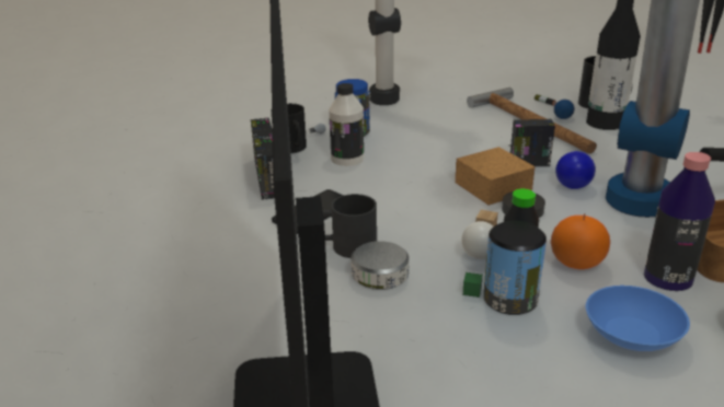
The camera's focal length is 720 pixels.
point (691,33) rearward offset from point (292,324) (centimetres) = 69.0
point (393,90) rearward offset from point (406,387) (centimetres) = 79.0
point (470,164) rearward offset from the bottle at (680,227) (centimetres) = 29.5
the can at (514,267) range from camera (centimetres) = 93.9
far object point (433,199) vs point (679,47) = point (433,199)
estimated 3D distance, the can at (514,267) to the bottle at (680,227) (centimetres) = 23.3
